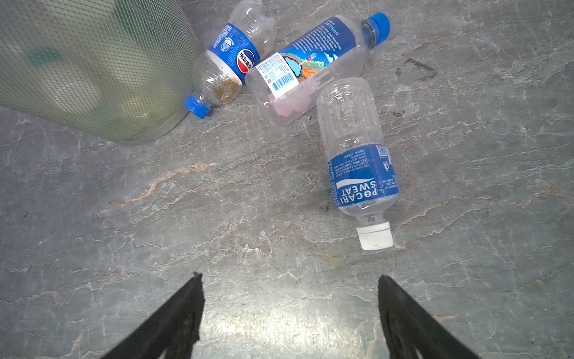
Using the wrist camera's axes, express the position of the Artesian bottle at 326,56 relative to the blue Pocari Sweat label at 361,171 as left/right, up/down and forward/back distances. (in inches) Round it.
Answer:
left 1 in, then up 4 in, then forward 1 in
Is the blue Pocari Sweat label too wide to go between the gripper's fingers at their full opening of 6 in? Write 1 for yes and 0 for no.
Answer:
0
